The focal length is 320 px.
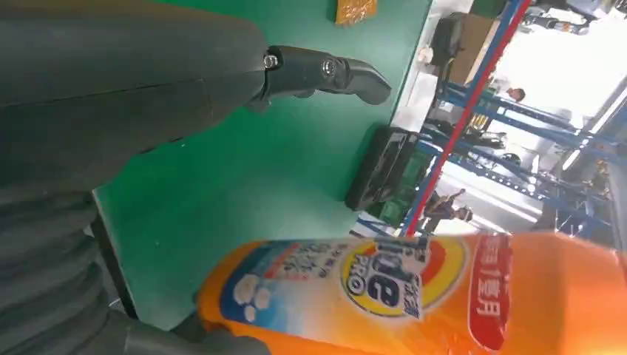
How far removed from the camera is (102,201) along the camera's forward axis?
10.12 inches

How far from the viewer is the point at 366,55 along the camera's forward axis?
21.83 inches

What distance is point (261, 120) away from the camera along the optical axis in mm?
390

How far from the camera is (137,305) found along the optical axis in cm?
35.0
